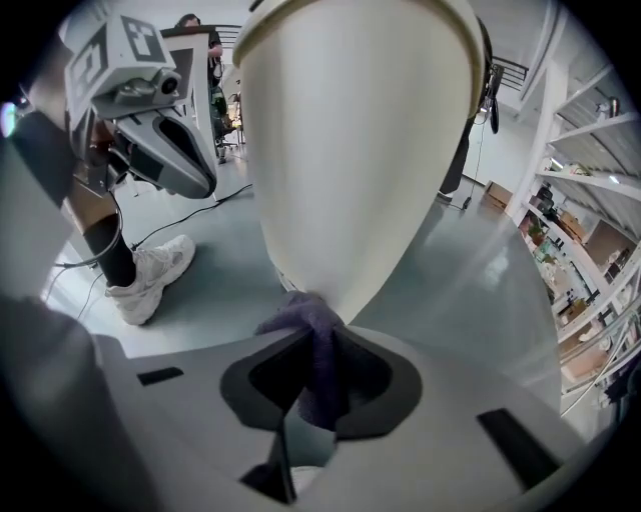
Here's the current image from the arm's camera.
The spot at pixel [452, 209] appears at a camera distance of 87.4 centimeters.
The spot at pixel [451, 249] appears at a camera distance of 51.5 centimeters.
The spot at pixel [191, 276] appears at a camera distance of 31.2 centimeters.
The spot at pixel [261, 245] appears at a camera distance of 41.8 centimeters.
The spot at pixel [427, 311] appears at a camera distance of 30.6 centimeters.
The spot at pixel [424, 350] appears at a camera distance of 23.8 centimeters.
